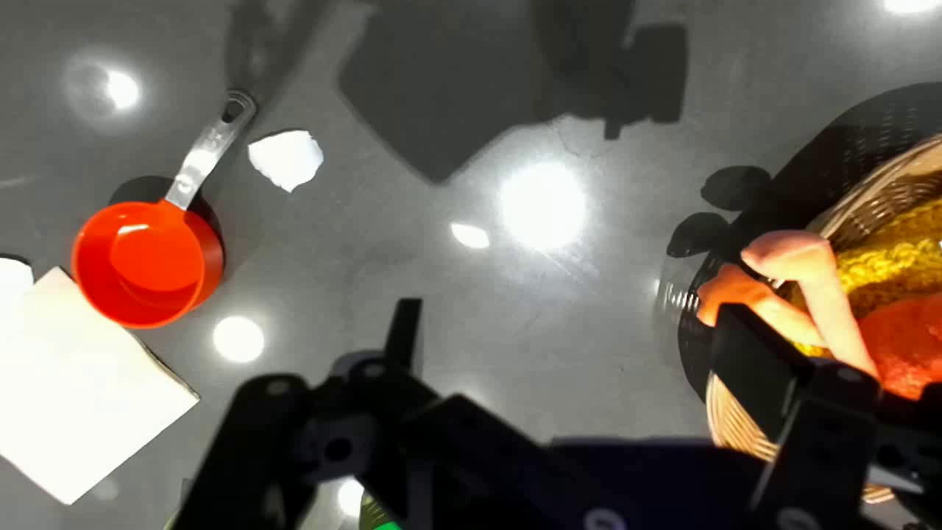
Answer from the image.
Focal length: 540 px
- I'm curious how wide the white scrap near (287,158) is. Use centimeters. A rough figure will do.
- Approx. 4 centimeters
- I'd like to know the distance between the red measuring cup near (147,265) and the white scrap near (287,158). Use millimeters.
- Approx. 126 millimeters
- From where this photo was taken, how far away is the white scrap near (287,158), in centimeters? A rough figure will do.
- Approx. 33 centimeters
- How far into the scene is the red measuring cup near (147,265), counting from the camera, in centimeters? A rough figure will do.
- Approx. 36 centimeters
